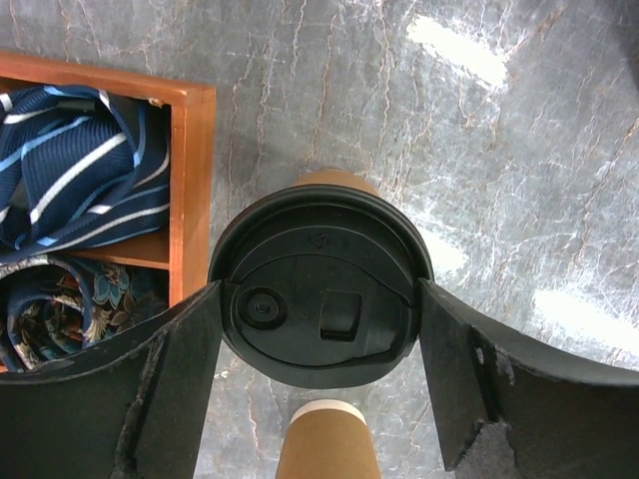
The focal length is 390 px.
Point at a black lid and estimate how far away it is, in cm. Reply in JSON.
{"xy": [320, 263], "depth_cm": 13.6}
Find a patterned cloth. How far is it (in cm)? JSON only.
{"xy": [85, 150], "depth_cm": 16.4}
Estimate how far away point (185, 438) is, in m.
0.105
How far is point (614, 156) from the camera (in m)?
0.226
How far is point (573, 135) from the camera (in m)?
0.222
